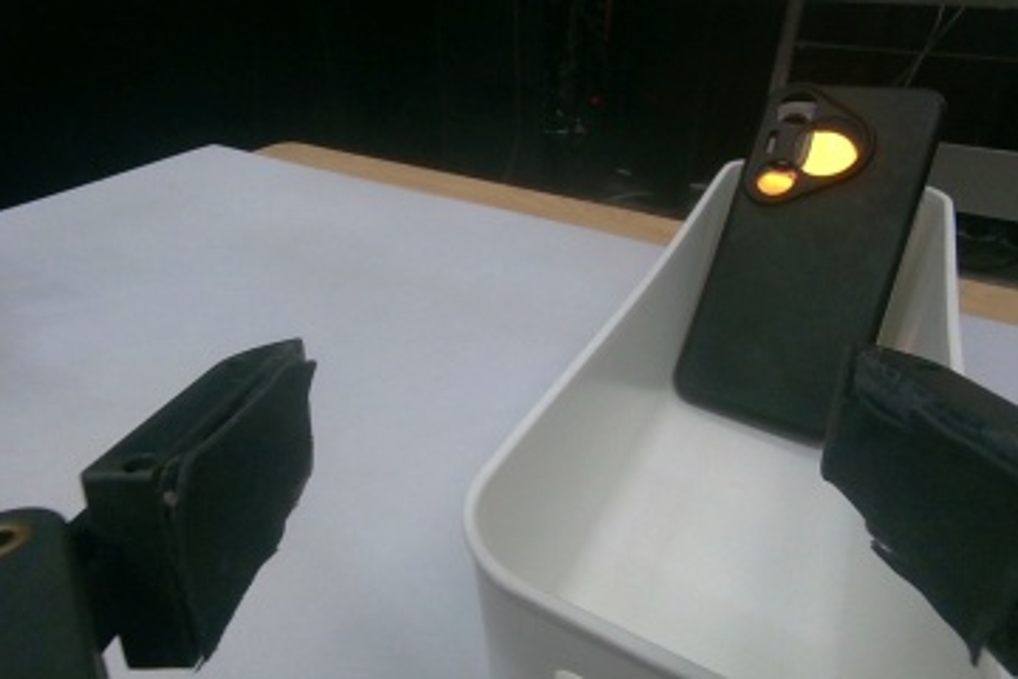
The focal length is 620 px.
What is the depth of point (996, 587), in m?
0.066
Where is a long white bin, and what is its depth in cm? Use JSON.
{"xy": [544, 488], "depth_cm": 17.2}
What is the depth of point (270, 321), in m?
0.368
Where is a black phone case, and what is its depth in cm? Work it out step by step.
Location: (807, 247)
Opposite edges: (752, 422), (864, 90)
Apparent size = sqrt((864 - 752)**2 + (422 - 90)**2) = 350 px
Physical size ~ 16.3 cm
Distance from the camera = focal length * physical size / apparent size = 620 * 16.3 / 350 = 28.9 cm
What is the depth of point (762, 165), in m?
0.298
